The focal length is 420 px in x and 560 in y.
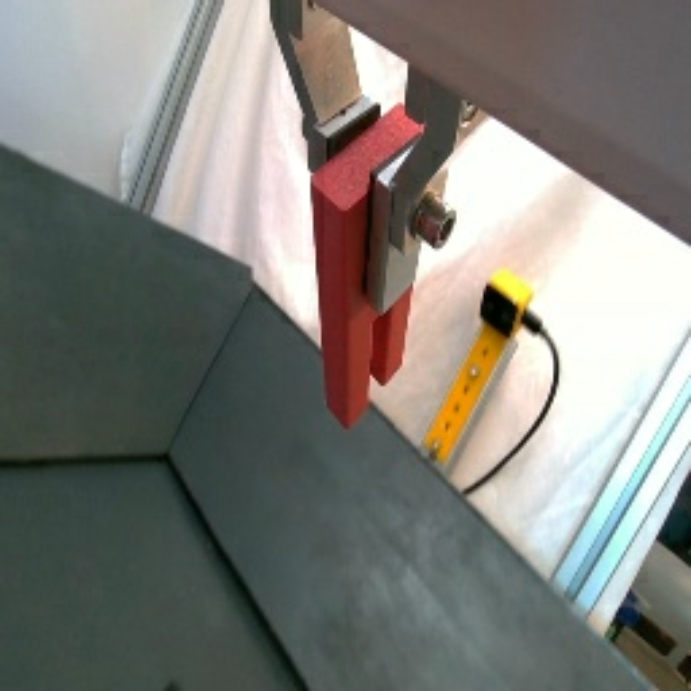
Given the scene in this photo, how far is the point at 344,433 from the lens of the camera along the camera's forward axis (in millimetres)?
475

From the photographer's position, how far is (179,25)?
0.907m

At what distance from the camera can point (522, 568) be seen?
0.393 meters

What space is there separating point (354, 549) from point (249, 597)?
4.04 inches

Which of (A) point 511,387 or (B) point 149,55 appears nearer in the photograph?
(A) point 511,387

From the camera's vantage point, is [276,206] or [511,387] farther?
[276,206]

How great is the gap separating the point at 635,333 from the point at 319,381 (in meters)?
0.351

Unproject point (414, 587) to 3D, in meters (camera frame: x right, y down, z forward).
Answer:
(0.070, 0.163, 0.384)

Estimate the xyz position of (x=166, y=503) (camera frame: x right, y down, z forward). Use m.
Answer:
(-0.172, 0.117, 0.421)

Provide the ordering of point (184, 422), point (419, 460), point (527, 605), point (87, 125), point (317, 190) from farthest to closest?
point (87, 125)
point (184, 422)
point (419, 460)
point (527, 605)
point (317, 190)

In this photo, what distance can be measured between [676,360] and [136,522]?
1.772 feet

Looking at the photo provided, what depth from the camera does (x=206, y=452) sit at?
46.5 centimetres

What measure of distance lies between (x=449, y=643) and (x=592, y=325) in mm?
304

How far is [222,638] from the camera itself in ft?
1.131

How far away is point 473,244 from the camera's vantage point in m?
0.529

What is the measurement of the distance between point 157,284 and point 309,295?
9.11 inches

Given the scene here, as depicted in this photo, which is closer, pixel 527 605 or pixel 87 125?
pixel 527 605

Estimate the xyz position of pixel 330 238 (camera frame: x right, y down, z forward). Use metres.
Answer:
(-0.002, -0.023, 0.120)

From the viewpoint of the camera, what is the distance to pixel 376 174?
0.368 ft

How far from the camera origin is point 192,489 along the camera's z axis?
1.449 feet

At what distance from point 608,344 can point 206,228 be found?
2.252 ft

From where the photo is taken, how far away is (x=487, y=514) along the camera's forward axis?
1.663ft

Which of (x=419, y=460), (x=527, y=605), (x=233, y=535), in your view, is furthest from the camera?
(x=419, y=460)
